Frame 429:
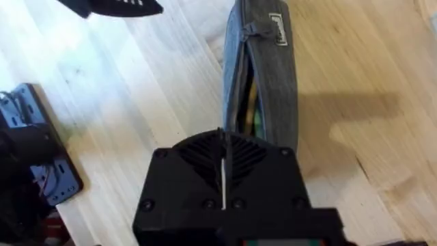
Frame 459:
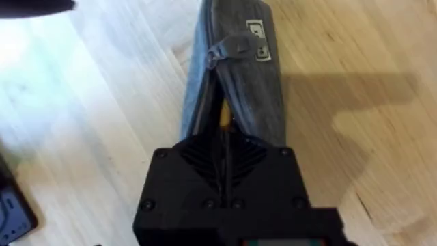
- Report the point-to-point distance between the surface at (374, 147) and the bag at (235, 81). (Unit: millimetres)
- 159mm.
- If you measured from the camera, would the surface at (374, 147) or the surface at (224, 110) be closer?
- The surface at (224, 110).
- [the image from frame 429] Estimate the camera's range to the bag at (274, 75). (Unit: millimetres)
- 251mm.
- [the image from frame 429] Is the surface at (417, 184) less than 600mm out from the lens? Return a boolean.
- True
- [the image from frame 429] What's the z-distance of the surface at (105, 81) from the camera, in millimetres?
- 383mm.
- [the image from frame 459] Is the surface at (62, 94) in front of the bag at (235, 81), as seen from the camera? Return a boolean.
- False
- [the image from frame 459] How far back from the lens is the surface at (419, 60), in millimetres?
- 235mm.
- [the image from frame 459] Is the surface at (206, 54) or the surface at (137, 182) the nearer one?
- The surface at (206, 54).
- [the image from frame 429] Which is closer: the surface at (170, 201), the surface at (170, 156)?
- The surface at (170, 201).
